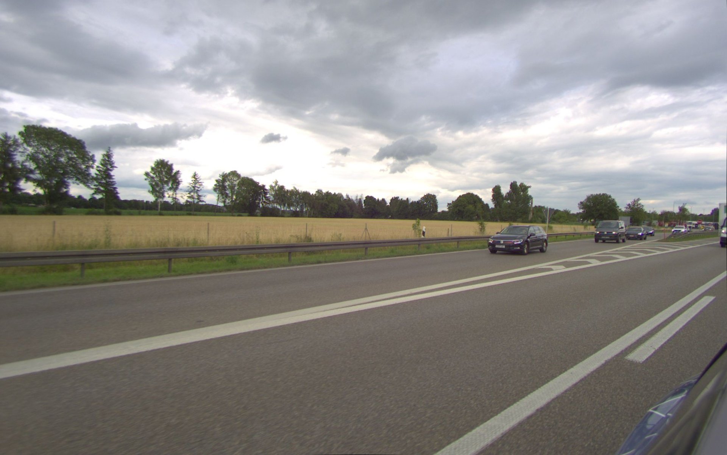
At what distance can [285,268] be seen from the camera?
11.7 m

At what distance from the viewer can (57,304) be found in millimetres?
6508

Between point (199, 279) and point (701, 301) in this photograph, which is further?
point (199, 279)

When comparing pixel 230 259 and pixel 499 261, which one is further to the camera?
pixel 499 261

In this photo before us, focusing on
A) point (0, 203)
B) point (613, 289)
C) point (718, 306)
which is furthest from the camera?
point (0, 203)

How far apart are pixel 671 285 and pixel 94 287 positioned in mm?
13437

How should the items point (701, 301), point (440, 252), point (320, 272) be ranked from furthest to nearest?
point (440, 252) > point (320, 272) > point (701, 301)

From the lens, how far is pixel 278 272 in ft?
35.3

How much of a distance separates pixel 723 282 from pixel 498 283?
6.01 metres

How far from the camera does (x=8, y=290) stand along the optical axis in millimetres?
7719

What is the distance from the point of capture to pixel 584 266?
13.1 metres

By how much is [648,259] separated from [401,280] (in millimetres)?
12810

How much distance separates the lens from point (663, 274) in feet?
36.8

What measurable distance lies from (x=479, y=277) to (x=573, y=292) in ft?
8.32

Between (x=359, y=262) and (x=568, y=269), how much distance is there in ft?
22.7

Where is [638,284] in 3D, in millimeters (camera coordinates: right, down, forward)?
(6915, 1444, 9285)

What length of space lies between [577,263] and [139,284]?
14.3 m

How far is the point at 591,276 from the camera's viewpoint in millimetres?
10709

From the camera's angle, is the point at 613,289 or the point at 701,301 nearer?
the point at 701,301

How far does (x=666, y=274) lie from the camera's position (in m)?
11.2

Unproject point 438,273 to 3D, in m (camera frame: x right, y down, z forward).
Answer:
(2.35, 1.41, 11.02)

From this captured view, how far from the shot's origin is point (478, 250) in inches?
785

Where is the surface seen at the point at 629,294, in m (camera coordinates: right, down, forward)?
(5.72, 1.45, 7.93)
